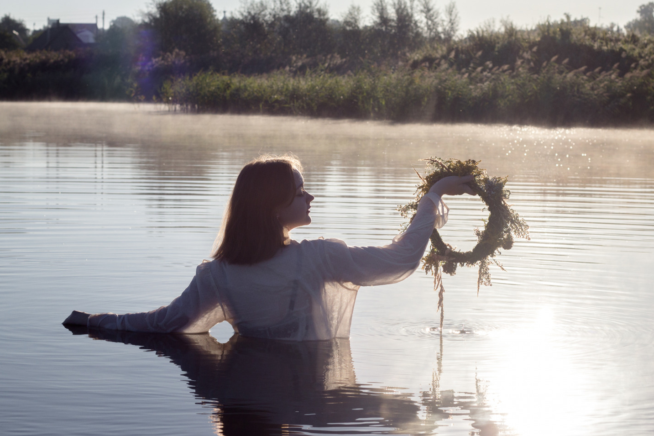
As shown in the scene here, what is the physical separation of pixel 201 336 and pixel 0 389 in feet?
4.27

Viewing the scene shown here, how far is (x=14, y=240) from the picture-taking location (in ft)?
25.7

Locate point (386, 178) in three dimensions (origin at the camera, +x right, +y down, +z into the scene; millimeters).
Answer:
(907, -602, 13508)

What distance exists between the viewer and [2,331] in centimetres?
502

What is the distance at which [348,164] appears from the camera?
15.7m

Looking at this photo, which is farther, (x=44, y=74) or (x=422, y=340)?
(x=44, y=74)

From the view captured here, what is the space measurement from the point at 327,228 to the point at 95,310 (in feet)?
11.3

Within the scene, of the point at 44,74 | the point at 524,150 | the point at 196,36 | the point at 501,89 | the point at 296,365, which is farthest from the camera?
the point at 196,36

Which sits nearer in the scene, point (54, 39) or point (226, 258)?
point (226, 258)

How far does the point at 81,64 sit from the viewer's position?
5011 cm

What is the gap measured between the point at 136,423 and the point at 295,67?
38.2 metres

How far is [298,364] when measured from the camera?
4.48 meters

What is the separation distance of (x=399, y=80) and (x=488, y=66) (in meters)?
3.42

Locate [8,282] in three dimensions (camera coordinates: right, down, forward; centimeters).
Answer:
(-222, 45, 622)

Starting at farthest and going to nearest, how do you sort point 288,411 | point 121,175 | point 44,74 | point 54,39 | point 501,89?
point 54,39
point 44,74
point 501,89
point 121,175
point 288,411

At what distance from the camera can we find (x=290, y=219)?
14.4ft

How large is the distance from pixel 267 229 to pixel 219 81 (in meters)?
29.2

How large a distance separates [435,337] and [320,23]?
216 feet

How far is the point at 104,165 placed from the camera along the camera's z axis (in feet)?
49.1

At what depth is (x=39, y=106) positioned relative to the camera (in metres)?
42.5

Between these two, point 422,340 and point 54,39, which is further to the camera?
point 54,39

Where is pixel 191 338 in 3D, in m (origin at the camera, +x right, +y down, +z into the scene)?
(-0.76, 0.68, 5.00)

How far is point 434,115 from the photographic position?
1105 inches
